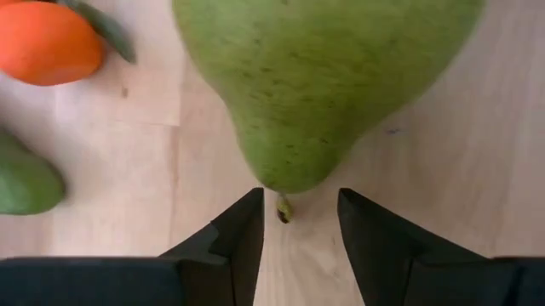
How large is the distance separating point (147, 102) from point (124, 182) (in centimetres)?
4.7

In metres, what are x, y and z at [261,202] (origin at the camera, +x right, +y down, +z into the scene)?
(-0.005, 0.016, 0.095)

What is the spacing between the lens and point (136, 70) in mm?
146

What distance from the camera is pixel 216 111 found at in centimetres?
13.3

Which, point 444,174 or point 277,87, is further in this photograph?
point 444,174

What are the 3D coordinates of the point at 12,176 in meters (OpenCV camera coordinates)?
(-0.144, 0.011, 0.150)

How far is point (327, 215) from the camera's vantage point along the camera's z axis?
0.120 metres

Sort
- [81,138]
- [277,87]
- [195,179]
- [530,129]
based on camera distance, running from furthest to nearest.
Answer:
1. [81,138]
2. [195,179]
3. [530,129]
4. [277,87]

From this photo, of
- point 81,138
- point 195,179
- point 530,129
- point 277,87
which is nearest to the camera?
point 277,87

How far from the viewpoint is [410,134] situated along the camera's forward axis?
109mm

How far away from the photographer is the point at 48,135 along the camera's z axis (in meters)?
0.169

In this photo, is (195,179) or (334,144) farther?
(195,179)

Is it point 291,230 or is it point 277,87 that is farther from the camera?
point 291,230

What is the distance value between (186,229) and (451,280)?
0.405ft

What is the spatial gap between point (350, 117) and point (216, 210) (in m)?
0.089

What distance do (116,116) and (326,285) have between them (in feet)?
0.459

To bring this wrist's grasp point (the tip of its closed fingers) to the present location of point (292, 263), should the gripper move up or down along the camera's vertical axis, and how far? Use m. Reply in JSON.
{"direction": "down", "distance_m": 0.030}

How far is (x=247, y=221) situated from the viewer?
7.7 cm

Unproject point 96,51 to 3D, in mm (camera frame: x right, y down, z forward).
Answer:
(-92, -54, 141)

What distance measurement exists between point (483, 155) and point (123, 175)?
0.557 ft

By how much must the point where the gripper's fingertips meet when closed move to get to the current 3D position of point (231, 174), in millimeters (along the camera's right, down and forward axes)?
(-31, -10, 23)

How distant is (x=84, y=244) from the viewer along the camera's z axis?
0.165m

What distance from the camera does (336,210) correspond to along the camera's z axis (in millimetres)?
119

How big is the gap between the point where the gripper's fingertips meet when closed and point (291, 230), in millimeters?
22

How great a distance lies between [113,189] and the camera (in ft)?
0.510

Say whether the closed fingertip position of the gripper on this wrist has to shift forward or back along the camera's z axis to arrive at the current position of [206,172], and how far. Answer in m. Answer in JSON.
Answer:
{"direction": "forward", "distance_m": 0.027}

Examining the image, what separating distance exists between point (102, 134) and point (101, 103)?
1.8cm
